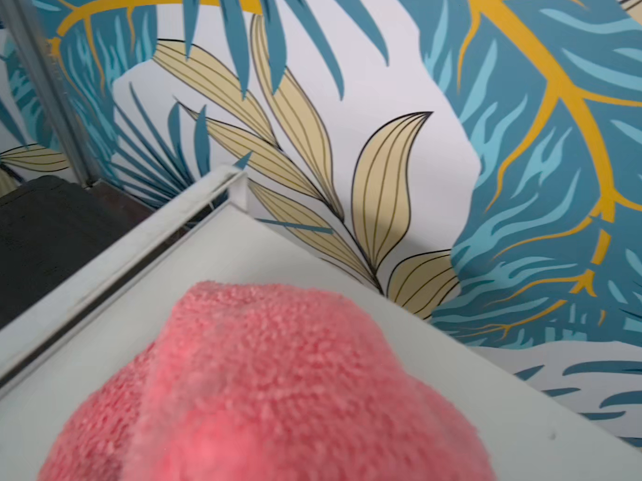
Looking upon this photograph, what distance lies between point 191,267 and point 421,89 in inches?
10.41

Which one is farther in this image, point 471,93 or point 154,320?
point 471,93

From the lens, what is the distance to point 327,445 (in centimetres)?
4.4

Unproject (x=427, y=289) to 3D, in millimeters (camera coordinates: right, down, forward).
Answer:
(149, 64, 450)

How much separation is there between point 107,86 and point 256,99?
274 millimetres

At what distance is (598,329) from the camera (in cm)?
37.9

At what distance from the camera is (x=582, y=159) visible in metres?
0.285

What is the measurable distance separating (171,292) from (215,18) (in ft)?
1.064

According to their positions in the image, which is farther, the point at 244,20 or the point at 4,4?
the point at 4,4

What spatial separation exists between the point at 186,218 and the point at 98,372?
0.207 ft

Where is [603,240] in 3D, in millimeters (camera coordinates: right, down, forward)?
(278, 0, 318)

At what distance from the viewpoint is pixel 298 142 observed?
1.289 ft

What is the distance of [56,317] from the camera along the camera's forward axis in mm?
106

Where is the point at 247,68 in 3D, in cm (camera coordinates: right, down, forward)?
(-8.5, -18.6, 36.2)

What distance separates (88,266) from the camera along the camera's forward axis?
11.7 cm

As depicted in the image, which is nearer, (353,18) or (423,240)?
(353,18)

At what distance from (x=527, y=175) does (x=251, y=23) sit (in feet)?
1.033

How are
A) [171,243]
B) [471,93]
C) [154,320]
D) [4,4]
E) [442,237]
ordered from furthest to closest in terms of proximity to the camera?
[4,4]
[442,237]
[471,93]
[171,243]
[154,320]

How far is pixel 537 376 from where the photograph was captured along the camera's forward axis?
1.519ft

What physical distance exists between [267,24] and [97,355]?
325 mm

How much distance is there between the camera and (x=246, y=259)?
0.512 ft

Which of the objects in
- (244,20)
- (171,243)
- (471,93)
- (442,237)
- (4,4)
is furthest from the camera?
(4,4)

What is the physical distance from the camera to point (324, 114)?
1.174ft
